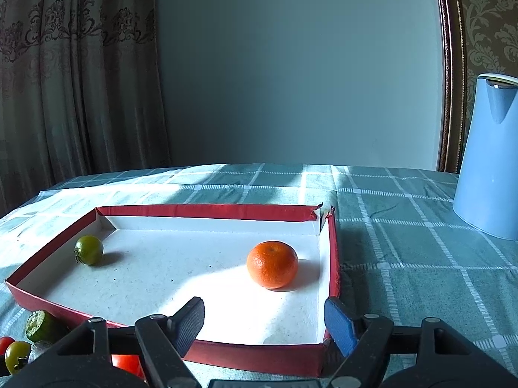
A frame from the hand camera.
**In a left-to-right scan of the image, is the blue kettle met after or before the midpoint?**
after

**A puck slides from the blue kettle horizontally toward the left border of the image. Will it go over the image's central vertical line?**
yes

